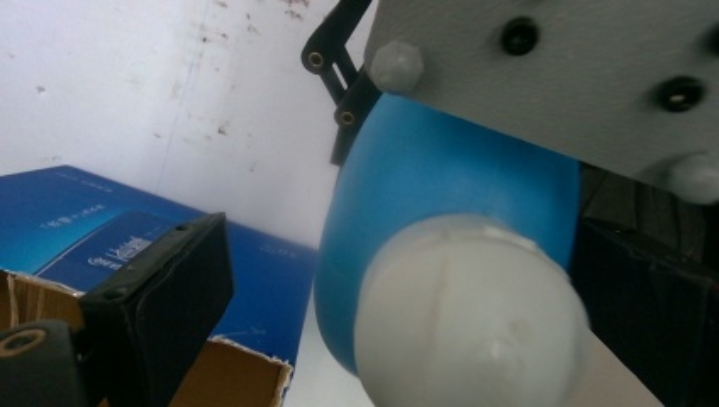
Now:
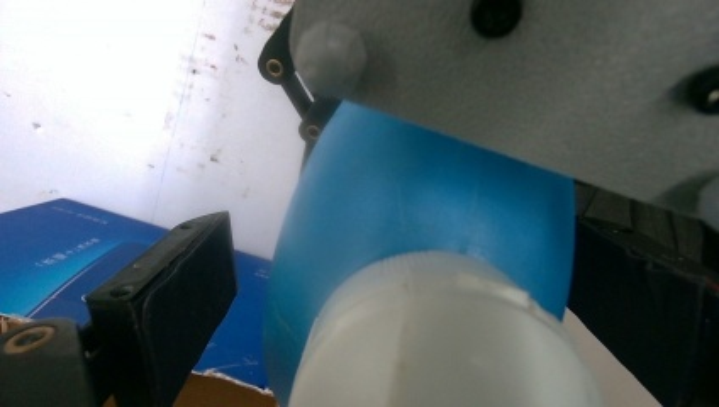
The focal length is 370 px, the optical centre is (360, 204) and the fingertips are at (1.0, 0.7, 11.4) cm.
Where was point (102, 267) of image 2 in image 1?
[108, 231]
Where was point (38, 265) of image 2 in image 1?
[44, 227]
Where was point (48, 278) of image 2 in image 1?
[54, 240]
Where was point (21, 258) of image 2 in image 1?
[26, 220]
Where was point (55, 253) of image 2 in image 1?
[60, 217]
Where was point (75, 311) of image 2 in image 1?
[83, 273]
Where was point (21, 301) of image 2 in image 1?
[28, 260]
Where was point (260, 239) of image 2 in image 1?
[266, 215]
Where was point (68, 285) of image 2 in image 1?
[75, 248]
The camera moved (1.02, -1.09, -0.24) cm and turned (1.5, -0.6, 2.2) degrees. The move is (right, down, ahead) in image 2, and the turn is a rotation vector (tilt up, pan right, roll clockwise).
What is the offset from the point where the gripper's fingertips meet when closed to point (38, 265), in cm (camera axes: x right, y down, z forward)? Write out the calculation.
In image 1: (44, 227)
Lens distortion: small
Without the rotation = (44, 227) rotated by (-1.5, 0.6, -2.2) degrees = (51, 248)
Disparity in y = 248 − 265 = -17 px
Pixels from centre = 248 − 204 = 44 px
Depth = (focal length × move down − pixels from centre × move ahead) / disparity = (370 × (-1.09) − 44 × (-0.24)) / (-17) = (-403.3 − (-10.56)) / (-17) = -392.74 / (-17) = 23.1 cm
Right of the camera ≈ -20.4 cm
Down from the camera ≈ 3.9 cm
From the fingertips = (right, down, depth) − fingertips = (-20.4, 3.9, 23.1) − (1.0, 0.7, 11.4) = (-21.4, 3.2, 11.7) cm
Is that point where the fingertips would close? no
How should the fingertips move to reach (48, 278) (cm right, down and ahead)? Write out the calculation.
In image 1: (54, 240)
Lens distortion: small
Without the rotation = (54, 240) rotated by (-1.5, 0.6, -2.2) degrees = (61, 261)
Disparity in y = 261 − 278 = -17 px
Pixels from centre = 261 − 204 = 57 px
Depth = (focal length × move down − pixels from centre × move ahead) / disparity = (370 × (-1.09) − 57 × (-0.24)) / (-17) = (-403.3 − (-13.68)) / (-17) = -389.62 / (-17) = 22.9 cm
Right of the camera ≈ -19.6 cm
Down from the camera ≈ 4.7 cm
From the fingertips = (right, down, depth) − fingertips = (-19.6, 4.7, 22.9) − (1.0, 0.7, 11.4) = (-20.6, 4.0, 11.5) cm
Is that point where the fingertips would close? no
